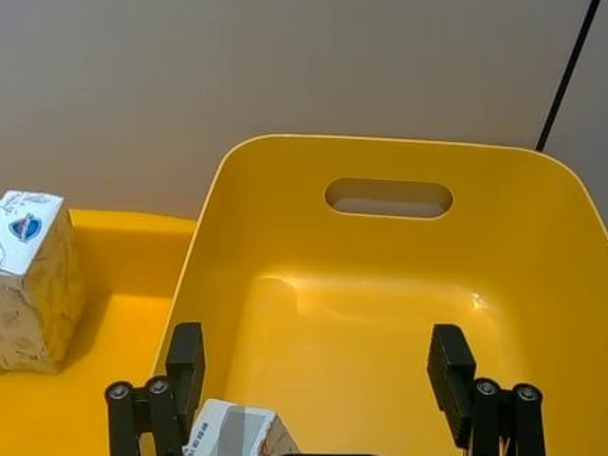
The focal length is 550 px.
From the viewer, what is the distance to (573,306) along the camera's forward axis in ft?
0.98

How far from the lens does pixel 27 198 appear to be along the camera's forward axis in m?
0.30

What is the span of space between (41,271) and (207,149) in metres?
0.12

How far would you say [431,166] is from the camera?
0.34 m

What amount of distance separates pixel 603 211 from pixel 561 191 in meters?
0.06

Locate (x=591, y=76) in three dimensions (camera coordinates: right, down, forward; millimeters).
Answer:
(150, -79, 290)

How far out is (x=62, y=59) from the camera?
305 mm

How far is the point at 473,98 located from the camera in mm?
305

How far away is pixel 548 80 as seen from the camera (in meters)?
0.29

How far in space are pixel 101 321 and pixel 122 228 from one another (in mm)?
74

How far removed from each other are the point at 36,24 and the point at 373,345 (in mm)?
279

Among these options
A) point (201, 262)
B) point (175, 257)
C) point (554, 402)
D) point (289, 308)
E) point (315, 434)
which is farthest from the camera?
point (289, 308)

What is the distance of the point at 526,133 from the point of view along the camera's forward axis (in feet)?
1.05

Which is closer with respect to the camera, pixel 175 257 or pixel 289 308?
pixel 175 257

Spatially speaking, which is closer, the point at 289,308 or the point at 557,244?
the point at 557,244

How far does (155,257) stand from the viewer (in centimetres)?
35.2

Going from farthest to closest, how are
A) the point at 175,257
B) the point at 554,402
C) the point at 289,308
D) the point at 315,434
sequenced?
1. the point at 289,308
2. the point at 175,257
3. the point at 315,434
4. the point at 554,402

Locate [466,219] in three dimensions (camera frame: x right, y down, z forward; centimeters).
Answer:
(10.5, -0.5, 36.0)

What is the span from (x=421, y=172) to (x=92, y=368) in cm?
24.1

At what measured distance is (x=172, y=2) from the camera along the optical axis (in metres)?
0.28

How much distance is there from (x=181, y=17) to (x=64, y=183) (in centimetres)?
15.8

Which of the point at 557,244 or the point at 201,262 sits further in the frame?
the point at 557,244

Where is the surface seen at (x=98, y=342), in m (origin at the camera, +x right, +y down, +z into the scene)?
(-0.136, 0.076, 0.356)
